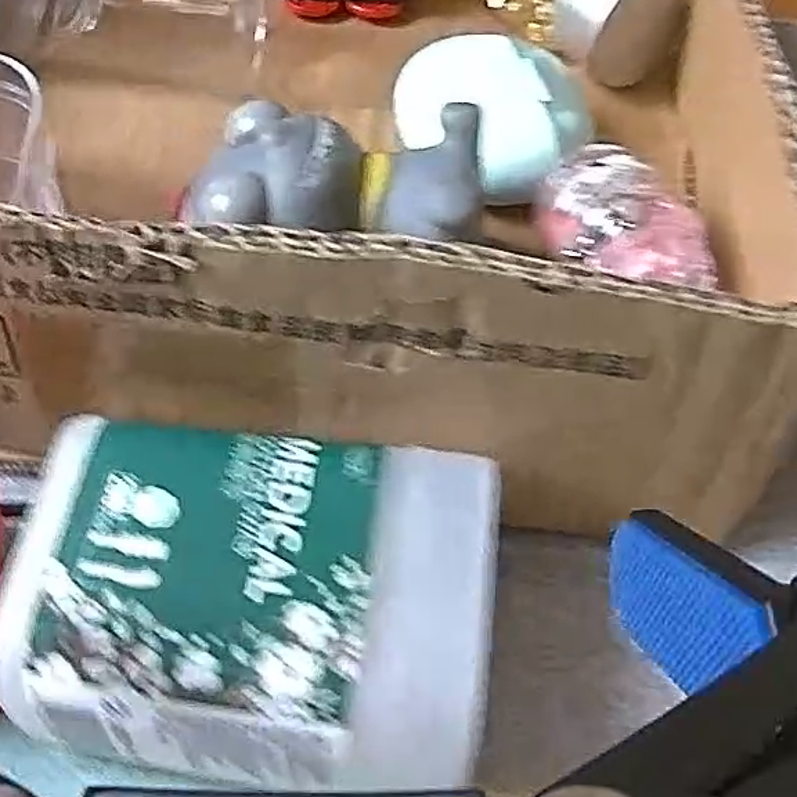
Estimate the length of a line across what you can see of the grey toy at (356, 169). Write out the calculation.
Real span ≈ 6.2 cm
Opposite edges: (201, 168), (478, 171)
Span in pixels = √((478 − 201)² + (171 − 168)²) = 277 px
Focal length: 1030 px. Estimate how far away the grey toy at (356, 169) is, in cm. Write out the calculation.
Distance from the camera = focal length × real span / span in pixels = 1030 × 6.2 / 277 = 23.1 cm
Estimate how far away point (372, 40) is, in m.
0.338
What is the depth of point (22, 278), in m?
0.185
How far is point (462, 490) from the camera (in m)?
0.181
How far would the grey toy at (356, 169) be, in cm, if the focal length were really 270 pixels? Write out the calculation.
Distance from the camera = focal length × real span / span in pixels = 270 × 6.2 / 277 = 6.0 cm
